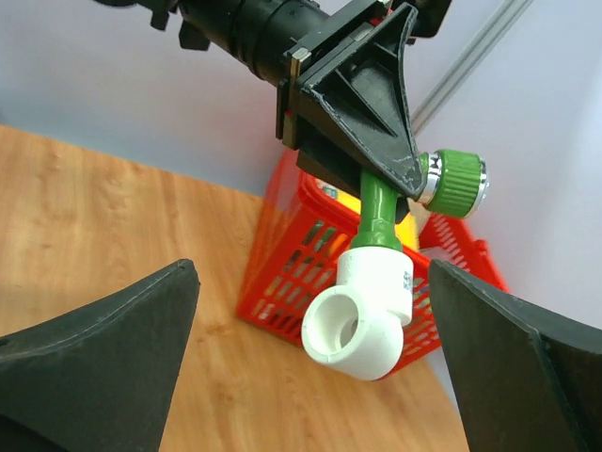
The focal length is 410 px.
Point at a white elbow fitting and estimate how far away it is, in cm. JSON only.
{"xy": [357, 314], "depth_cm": 18.5}
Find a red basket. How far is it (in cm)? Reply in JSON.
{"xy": [308, 225], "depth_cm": 43.9}
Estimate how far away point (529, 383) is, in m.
0.08
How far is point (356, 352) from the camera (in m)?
0.17
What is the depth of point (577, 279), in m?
0.62
